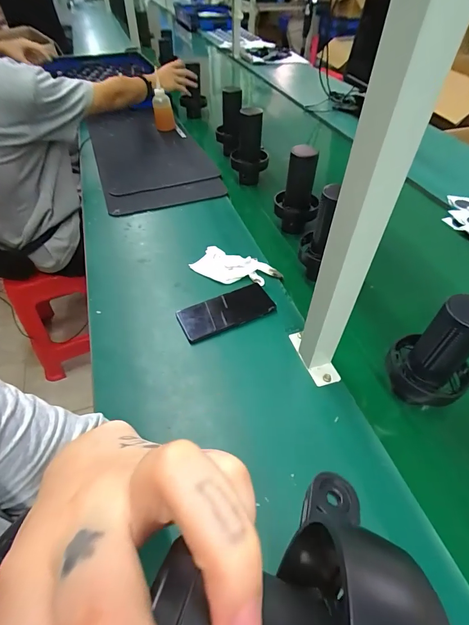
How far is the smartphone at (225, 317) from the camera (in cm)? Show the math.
Edge pixels: (181, 329), (268, 295)
True size parallel to the image plane ≈ 16.3 cm
Size in the image = √((268 - 181)² + (329 - 295)²) = 93 px
Focal length ≈ 330 px
Depth = focal length · true size / size in the image = 330 · 16.3 / 93 = 57.8 cm
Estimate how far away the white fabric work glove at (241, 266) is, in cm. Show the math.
Edge pixels: (203, 256), (280, 279)
True size parallel to the image plane ≈ 15.4 cm
Size in the image = √((280 - 203)² + (279 - 256)²) = 80 px
Depth = focal length · true size / size in the image = 330 · 15.4 / 80 = 63.5 cm
